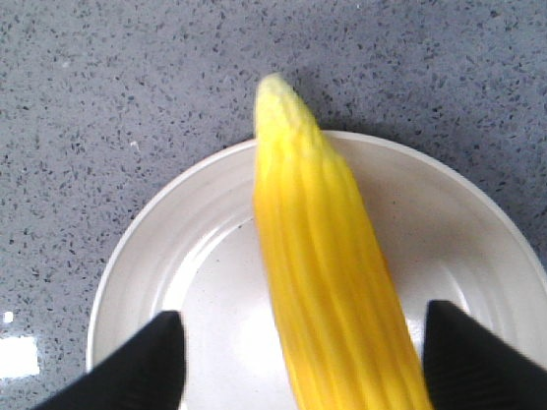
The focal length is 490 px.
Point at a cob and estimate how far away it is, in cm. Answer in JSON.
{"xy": [350, 356], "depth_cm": 13.8}
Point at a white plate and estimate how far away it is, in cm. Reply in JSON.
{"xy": [187, 258], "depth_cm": 22.2}
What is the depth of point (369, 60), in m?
0.223
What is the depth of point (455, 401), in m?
0.103
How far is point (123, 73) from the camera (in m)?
0.238
